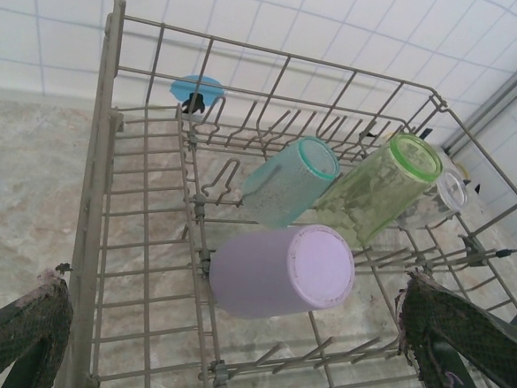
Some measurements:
If the robot picked up the teal cup at pixel (292, 180), it would carry it to the lime green cup at pixel (380, 189) by moving it to the right in the frame.
In this photo, the way the lime green cup at pixel (380, 189) must go, left or right, to reach the lavender cup at pixel (278, 271) is left.
toward the lavender cup at pixel (278, 271), the camera-relative depth direction for the lime green cup at pixel (380, 189): closer
